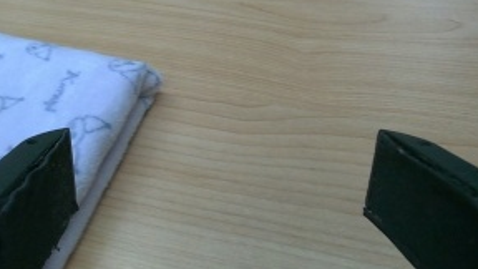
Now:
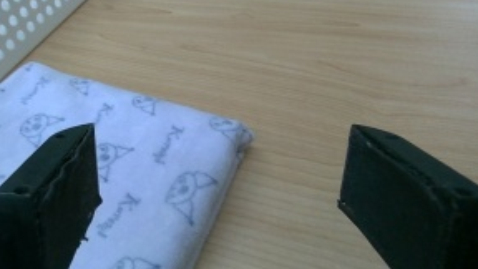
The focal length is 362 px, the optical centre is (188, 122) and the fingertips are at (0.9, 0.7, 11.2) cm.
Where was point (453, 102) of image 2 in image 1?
[374, 38]
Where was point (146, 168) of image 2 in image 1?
[35, 117]
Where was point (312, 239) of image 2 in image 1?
[221, 184]
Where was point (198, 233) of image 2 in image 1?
[85, 183]
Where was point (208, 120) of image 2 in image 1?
[108, 62]
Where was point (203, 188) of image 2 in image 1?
[92, 133]
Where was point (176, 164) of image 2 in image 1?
[68, 111]
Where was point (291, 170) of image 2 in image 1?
[203, 114]
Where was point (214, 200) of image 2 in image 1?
[109, 147]
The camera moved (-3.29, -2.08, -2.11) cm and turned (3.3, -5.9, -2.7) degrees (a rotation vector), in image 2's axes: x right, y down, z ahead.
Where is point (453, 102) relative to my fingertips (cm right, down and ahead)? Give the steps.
In image 1: (374, 38)
Lens distortion: small
Corrected for the turn = (374, 38) rotated by (-3.3, 5.9, 2.7) degrees = (425, 65)
Parallax in y = 65 - 102 = -37 px
Pixels from centre = 65 - 122 = -57 px
Depth = (focal length * move down - pixels from centre * move ahead) / parallax = (362 * (-2.08) - (-57) * (-2.11)) / (-37) = (-752.96 - 120.27) / (-37) = -873.23 / (-37) = 23.6 cm
Right of the camera: about 17.5 cm
Down from the camera: about -1.3 cm
From the fingertips = (right, down, depth) - fingertips = (17.5, -1.3, 23.6) - (0.9, 0.7, 11.2) = (16.6, -2.0, 12.4) cm
Between the fingers? no
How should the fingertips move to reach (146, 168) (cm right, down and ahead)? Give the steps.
In image 1: (35, 117)
Lens distortion: small
Corrected for the turn = (35, 117) rotated by (-3.3, 5.9, 2.7) degrees = (77, 132)
Parallax in x = 77 - 146 = -69 px
Pixels from centre = 77 - 188 = -111 px
Depth = (focal length * move right - pixels from centre * move ahead) / parallax = (362 * (-3.29) - (-111) * (-2.11)) / (-69) = (-1190.98 - 234.21) / (-69) = -1425.19 / (-69) = 20.7 cm
Right of the camera = (x - centre x) * depth / focal length = (146 - 188) * 20.7 / 362 = -2.4 cm
Down from the camera = (y - centre y) * depth / focal length = (168 - 122) * 20.7 / 362 = 2.6 cm
From the fingertips = (right, down, depth) - fingertips = (-2.4, 2.6, 20.7) - (0.9, 0.7, 11.2) = (-3.3, 1.9, 9.5) cm
Between the fingers? no
